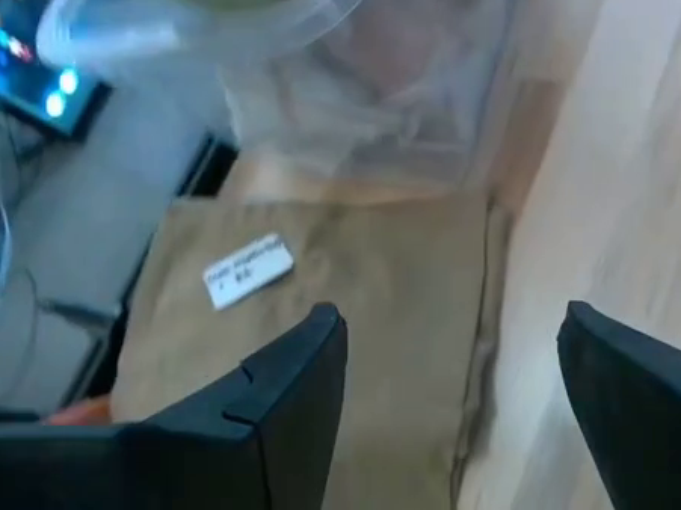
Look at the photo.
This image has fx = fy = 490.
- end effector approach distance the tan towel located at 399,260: 0.149 m
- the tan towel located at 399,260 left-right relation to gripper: left
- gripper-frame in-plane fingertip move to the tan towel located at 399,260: 0.014 m left, then 0.043 m down
